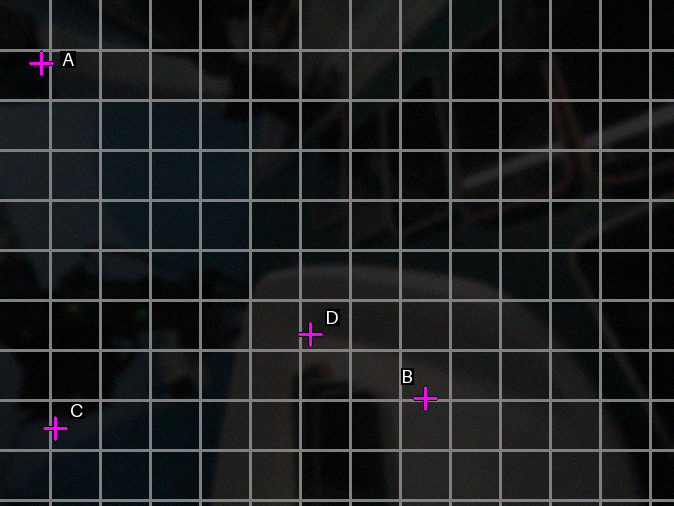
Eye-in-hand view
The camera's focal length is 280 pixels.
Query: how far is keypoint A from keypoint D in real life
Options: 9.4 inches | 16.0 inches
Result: 16.0 inches
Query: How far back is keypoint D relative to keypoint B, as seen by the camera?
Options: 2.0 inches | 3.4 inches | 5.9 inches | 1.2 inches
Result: 5.9 inches
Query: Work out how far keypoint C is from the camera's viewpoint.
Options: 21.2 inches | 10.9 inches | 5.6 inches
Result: 21.2 inches
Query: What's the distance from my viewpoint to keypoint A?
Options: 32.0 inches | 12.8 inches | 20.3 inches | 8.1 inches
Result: 12.8 inches
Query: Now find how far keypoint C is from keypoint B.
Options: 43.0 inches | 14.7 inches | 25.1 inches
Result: 25.1 inches
